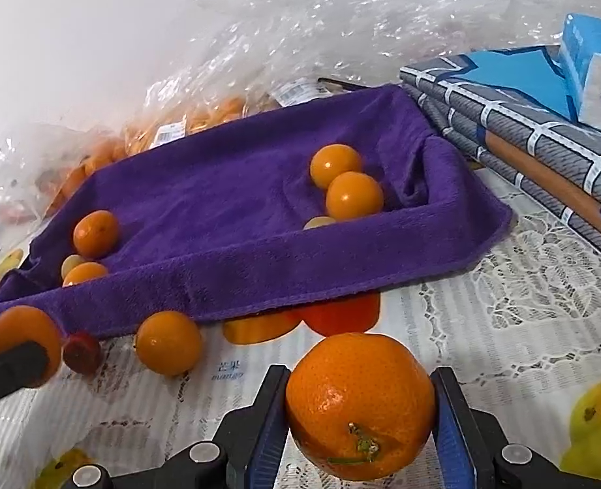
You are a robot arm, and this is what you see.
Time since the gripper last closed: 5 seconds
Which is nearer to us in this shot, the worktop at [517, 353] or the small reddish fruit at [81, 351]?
The worktop

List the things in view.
Orange fruits, purple cloth, gripper, patterned tablecloth, clear plastic, folded grey fabric

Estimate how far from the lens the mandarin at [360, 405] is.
89 mm

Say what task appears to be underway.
Picking up and moving fruit

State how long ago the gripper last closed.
The gripper last closed 5 seconds ago.

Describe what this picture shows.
A gripper holds an orange citrus fruit above a table with a patterned white cover, near a purple cloth with more fruit on and around it.

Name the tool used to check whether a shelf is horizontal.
A spirit level

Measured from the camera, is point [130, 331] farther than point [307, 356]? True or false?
True

